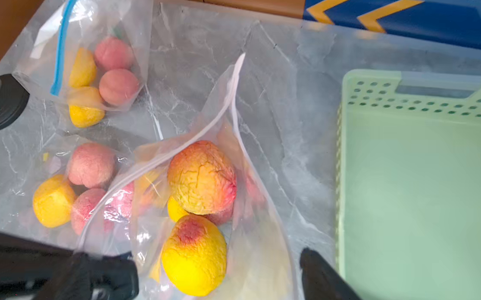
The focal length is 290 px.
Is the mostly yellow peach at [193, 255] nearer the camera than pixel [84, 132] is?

Yes

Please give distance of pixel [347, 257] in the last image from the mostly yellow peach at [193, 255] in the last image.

About 20.9 centimetres

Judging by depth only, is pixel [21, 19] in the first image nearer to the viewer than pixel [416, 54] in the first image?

No

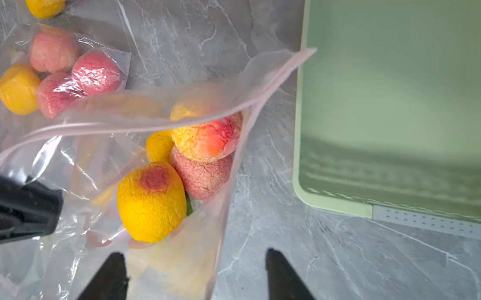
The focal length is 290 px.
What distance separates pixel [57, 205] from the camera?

About 11.2 centimetres

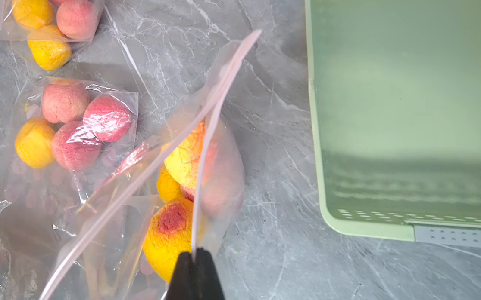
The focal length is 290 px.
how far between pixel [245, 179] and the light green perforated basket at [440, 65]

About 24.1 centimetres

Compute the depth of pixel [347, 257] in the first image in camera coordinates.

About 39.9 centimetres

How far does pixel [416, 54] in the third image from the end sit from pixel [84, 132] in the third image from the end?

About 55.3 centimetres

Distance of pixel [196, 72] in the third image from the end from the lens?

About 49.8 centimetres

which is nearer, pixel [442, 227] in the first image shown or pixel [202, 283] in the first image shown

Pixel [202, 283] in the first image shown

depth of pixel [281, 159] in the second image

About 36.6 centimetres

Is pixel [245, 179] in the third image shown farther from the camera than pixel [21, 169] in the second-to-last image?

Yes

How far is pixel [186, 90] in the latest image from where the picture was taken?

About 39.3 centimetres

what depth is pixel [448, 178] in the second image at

About 34.9 centimetres

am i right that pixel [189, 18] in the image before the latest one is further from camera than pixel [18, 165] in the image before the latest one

Yes

